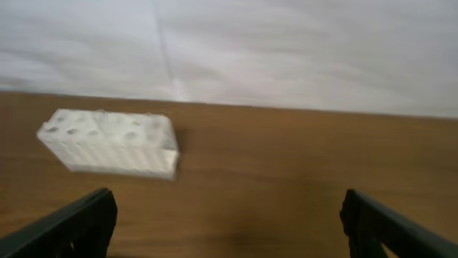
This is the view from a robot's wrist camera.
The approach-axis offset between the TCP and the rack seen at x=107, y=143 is 7.0 in.
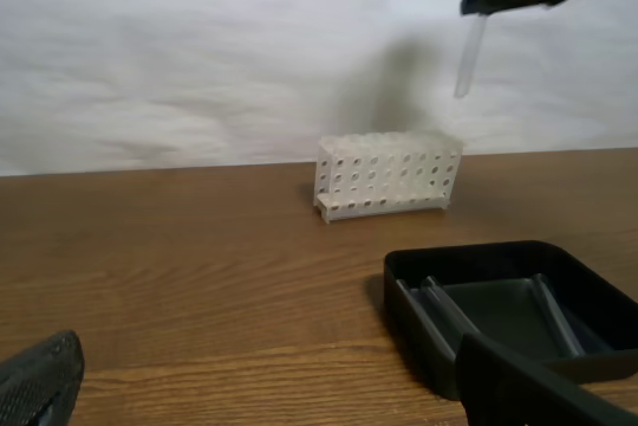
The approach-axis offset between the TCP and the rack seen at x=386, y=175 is 14.9 in.
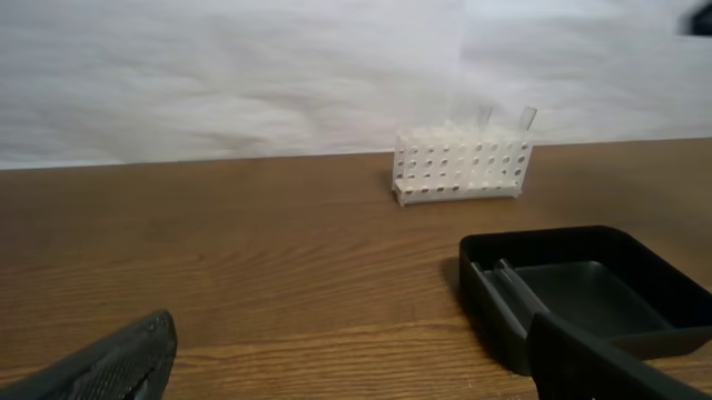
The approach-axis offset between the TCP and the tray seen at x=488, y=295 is 6.5 in.
